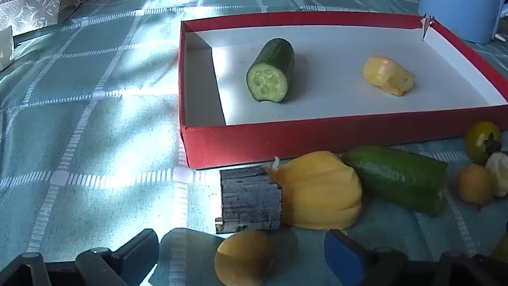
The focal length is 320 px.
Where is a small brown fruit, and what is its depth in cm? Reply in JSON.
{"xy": [244, 266], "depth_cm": 14.2}
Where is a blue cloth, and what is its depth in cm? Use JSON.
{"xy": [38, 141], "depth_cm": 22.7}
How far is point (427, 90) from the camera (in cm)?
27.6
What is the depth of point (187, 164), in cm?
20.2
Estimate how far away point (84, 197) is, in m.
0.19
